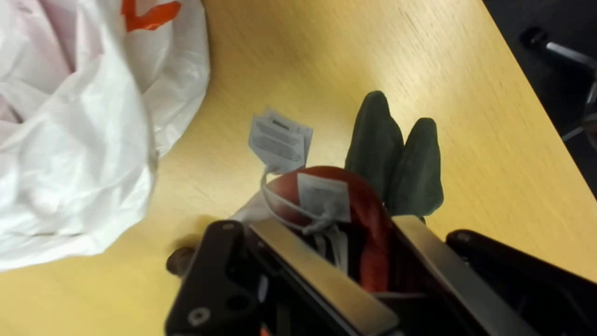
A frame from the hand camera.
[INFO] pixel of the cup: Cup not found
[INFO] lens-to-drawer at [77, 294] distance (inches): No drawer in this image
[INFO] distance from camera to the spot at pixel [371, 54] (inches): 11
[INFO] depth diff the spot at pixel [158, 178] - the spot at pixel [215, 278] (inches): 10
[INFO] proximity winner the spot at pixel [146, 297] vs the paper tag at [280, 140]: paper tag at [280, 140]
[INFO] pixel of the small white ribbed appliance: No small white ribbed appliance visible
